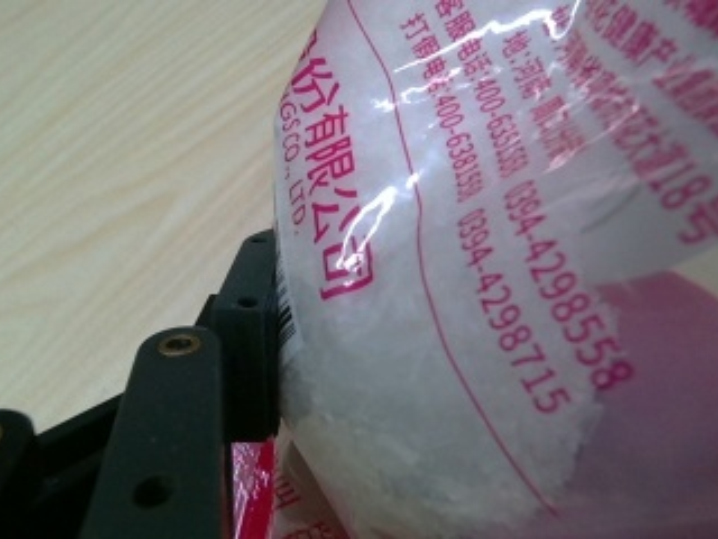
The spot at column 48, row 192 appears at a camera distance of 193mm.
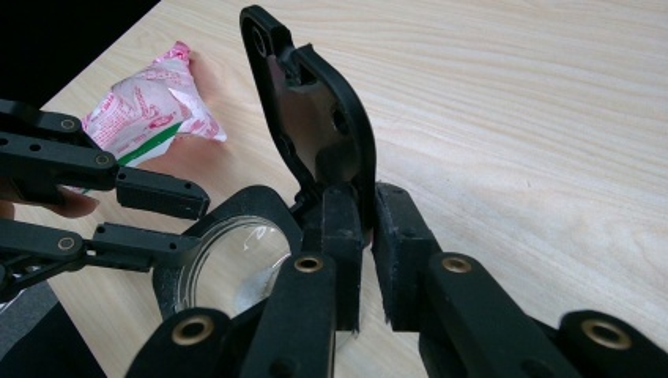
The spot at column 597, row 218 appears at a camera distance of 197mm.
